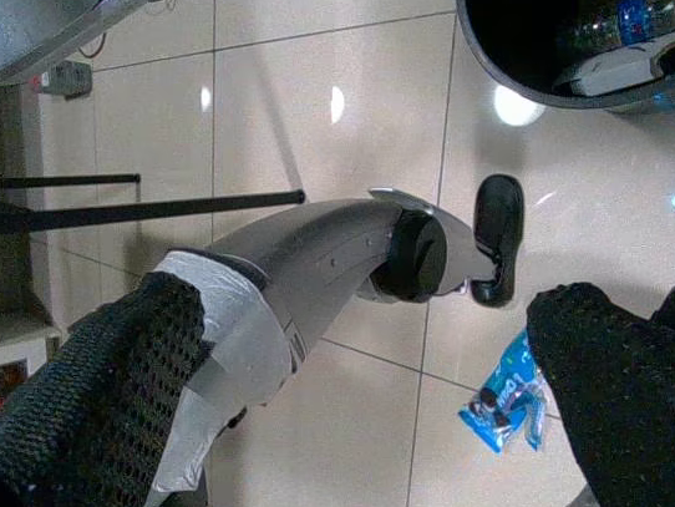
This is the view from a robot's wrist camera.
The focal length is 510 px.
The surface at (478, 96) nearer to the lens than the surface at (162, 344)?
a. No
b. Yes
a.
The surface at (233, 384) nearer to the lens than the surface at (632, 451)?
a. No
b. Yes
a.
The surface at (182, 259) nearer to the lens than the surface at (615, 1)?
a. Yes
b. No
a.
Report the depth value at the surface at (590, 359).
a. 34.4 centimetres
b. 70.2 centimetres
c. 16.8 centimetres
d. 8.2 centimetres
d.
